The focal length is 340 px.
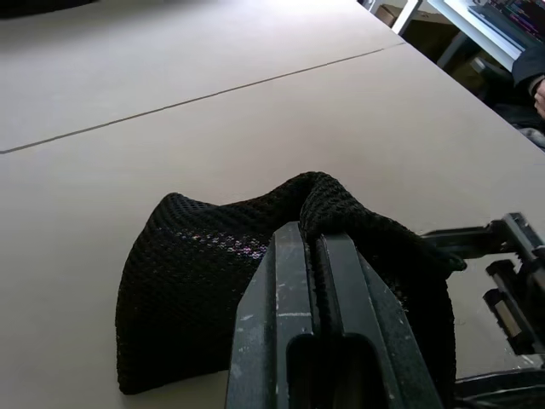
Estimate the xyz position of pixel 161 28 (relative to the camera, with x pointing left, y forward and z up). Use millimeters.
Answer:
(101, 297, 160)

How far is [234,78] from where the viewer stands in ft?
0.978

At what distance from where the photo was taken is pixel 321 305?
67 millimetres

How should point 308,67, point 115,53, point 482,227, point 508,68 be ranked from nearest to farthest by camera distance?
point 482,227 < point 115,53 < point 308,67 < point 508,68

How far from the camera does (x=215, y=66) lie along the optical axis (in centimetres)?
29.9

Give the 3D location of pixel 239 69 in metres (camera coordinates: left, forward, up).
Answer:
(0.031, 0.310, 0.127)

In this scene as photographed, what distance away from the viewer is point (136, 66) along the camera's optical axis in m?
0.256

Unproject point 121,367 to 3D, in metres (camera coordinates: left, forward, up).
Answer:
(0.063, 0.136, -0.067)

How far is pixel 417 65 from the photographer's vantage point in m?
0.529

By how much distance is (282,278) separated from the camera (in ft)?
0.224

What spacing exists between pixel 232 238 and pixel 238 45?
282 mm

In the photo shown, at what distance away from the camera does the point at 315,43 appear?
0.413 metres

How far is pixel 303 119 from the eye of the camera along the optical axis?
30.3 centimetres

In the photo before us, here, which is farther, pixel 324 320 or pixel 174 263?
pixel 174 263

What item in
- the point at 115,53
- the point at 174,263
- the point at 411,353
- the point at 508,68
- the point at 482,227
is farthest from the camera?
the point at 508,68

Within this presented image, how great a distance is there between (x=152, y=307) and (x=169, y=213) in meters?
0.036

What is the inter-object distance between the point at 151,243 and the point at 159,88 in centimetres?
17.0

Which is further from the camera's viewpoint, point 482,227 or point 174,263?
point 482,227

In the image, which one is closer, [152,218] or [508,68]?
[152,218]

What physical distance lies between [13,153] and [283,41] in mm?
299

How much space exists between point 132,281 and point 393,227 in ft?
0.308

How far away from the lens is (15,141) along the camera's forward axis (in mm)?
180

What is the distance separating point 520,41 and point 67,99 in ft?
4.759
